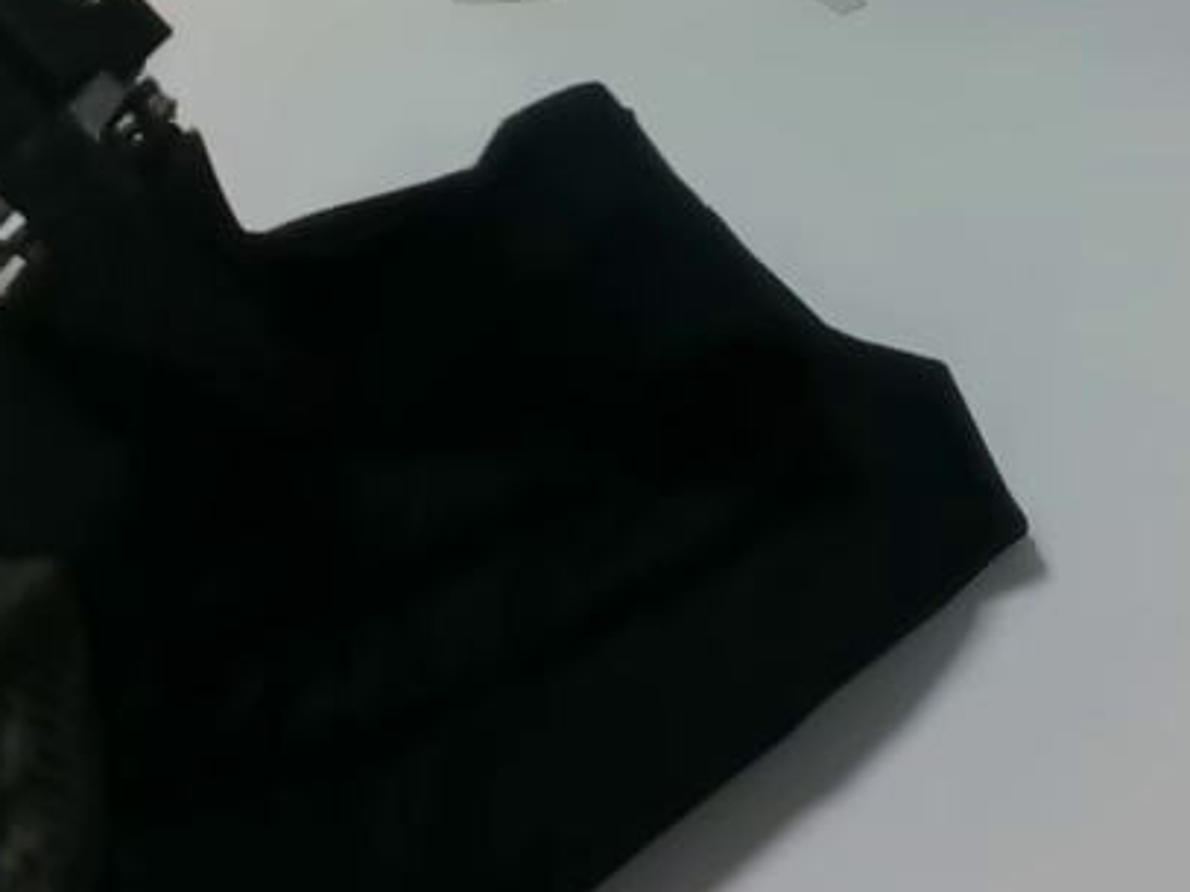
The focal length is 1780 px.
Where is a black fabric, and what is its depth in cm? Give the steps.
Position in the image: (463, 554)
Opposite edges: (140, 241), (645, 840)
Span in pixels = √((645 - 140)² + (840 - 241)²) = 783 px
Real span ≈ 15.9 cm
Depth = focal length × real span / span in pixels = 1780 × 15.9 / 783 = 36.1 cm
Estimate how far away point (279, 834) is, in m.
0.360
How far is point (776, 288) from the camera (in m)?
0.459
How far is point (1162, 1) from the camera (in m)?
0.583
